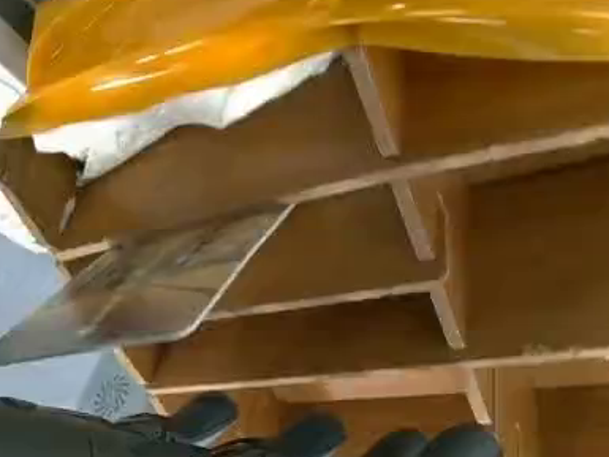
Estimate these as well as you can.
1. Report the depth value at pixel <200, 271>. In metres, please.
roughly 0.131 m
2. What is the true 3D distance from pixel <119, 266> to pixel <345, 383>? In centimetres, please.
roughly 11.4 cm
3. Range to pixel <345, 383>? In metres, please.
roughly 0.242 m
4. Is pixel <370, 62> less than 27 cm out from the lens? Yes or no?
yes
